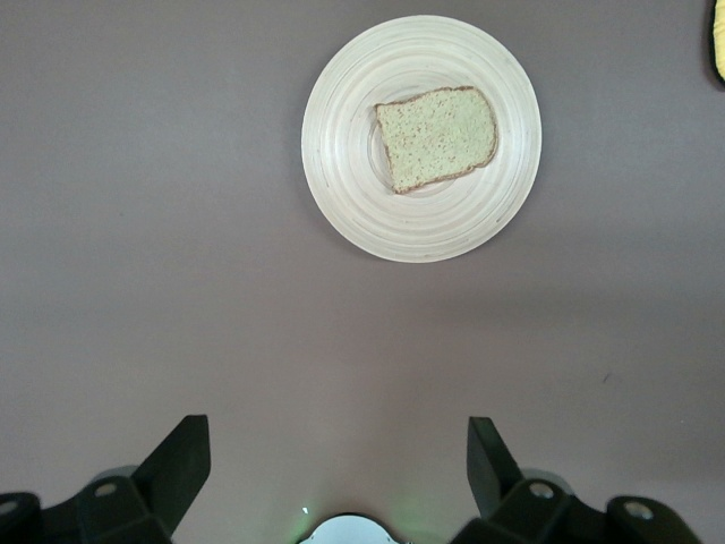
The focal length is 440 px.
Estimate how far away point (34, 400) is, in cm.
69.9
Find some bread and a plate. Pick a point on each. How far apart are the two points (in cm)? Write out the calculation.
Bread: pixel (438, 133), depth: about 56.1 cm
Plate: pixel (406, 57), depth: about 55.1 cm
Difference across the image: about 10.2 cm
Depth difference = 56.1 - 55.1 = 1.0 cm
Straight-line distance = sqrt(difference across the image^2 + depth difference^2) = sqrt(10.2^2 + 1.0^2) = 10.2 cm
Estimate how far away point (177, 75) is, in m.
0.586
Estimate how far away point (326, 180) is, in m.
0.582
